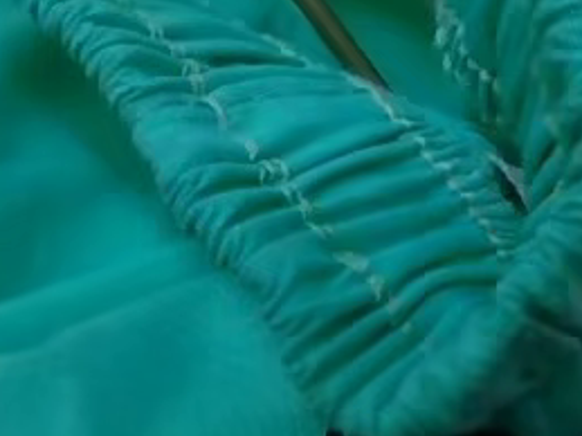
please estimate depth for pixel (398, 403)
It's 61 mm away.
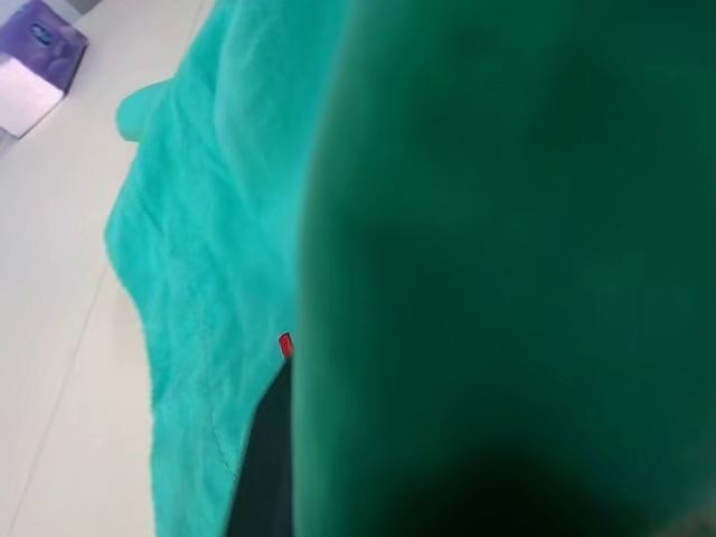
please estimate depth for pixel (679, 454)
It's 66 mm away.
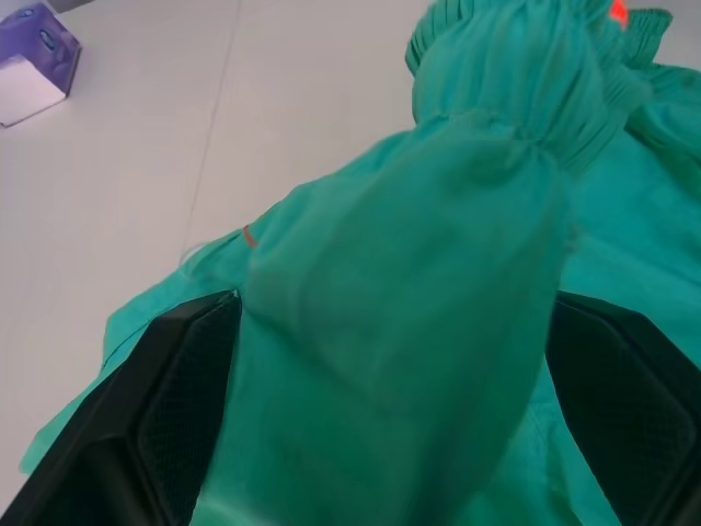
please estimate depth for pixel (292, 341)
It's 92 mm away.
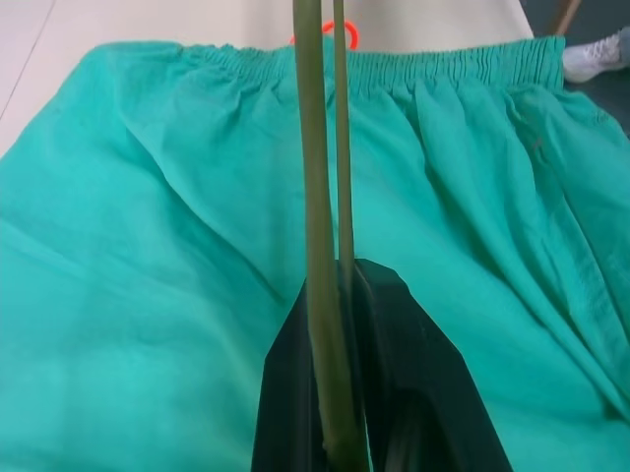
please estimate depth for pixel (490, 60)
It's 203 mm away.
